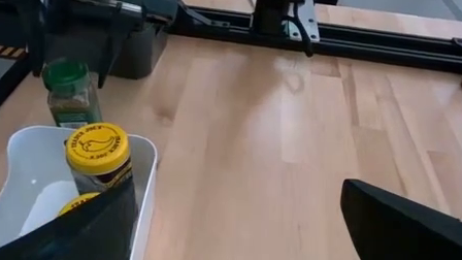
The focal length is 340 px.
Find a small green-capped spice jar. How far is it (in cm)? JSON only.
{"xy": [73, 104], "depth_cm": 34.3}
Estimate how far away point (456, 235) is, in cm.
6.7
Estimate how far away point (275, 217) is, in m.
0.356
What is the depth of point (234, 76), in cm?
51.6
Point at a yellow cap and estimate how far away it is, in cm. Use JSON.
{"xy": [96, 143], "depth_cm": 26.2}
